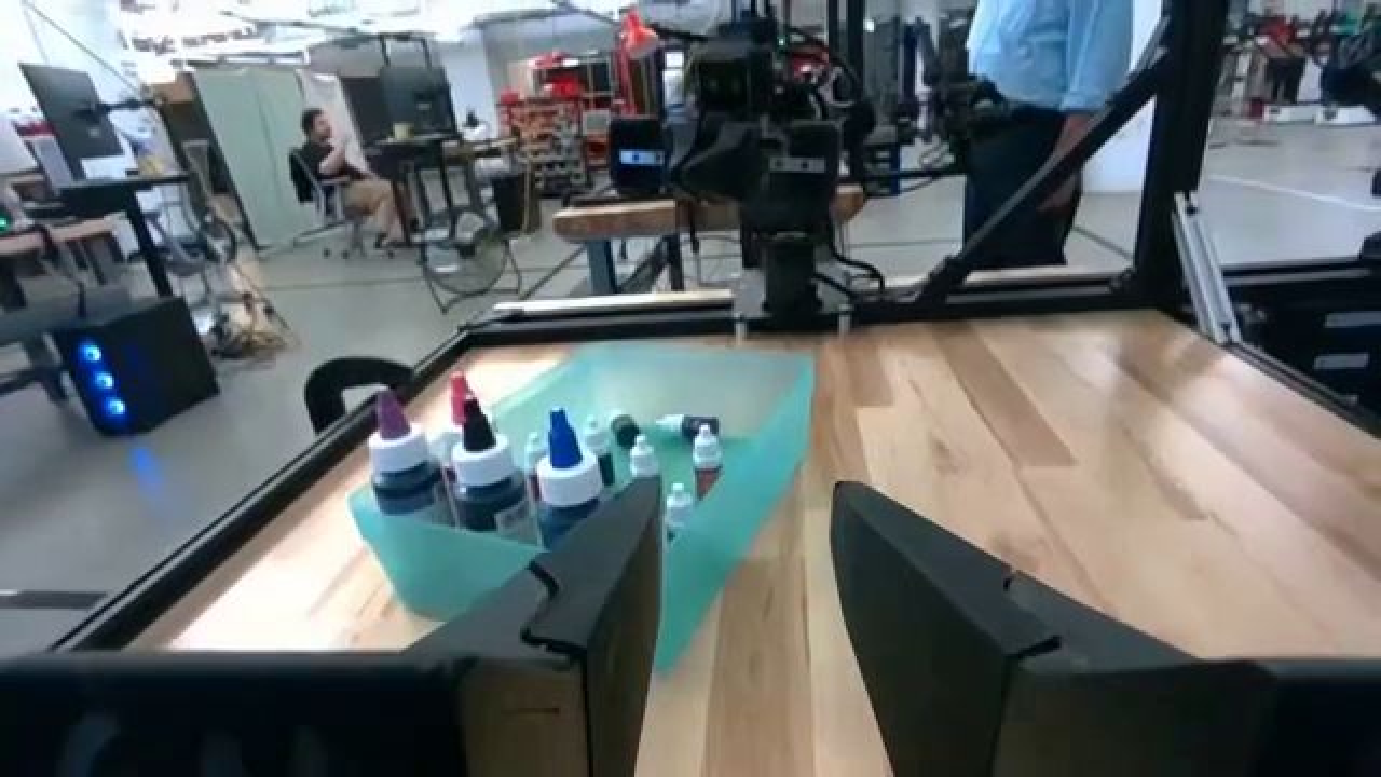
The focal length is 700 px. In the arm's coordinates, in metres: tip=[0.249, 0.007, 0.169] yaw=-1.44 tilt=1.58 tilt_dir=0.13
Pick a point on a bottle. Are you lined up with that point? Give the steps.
Bottle: at (490, 484)
Where the gripper would land if lowered vertically: below the image
Offset right in the image ~ -0.118 m
Offset up in the image ~ 0.201 m
Image right, in the arm's axes = (cos(yaw), sin(yaw)) = (cos(-1.44), sin(-1.44)) = (0.130, -0.991)
Image up, in the arm's axes = (-sin(yaw), cos(yaw)) = (0.991, 0.130)
Move = offset right * image right + offset up * image up = -0.118 * (0.130, -0.991) + 0.201 * (0.991, 0.130) = (0.184, 0.143) m
Target = tip + move = (0.249, 0.007) + (0.184, 0.143) = (0.433, 0.150) m
Length of the move = sqrt(0.184**2 + 0.143**2) = 0.233 m
Lined up (within 0.02 m)? 0.233 >= 0.02, so no
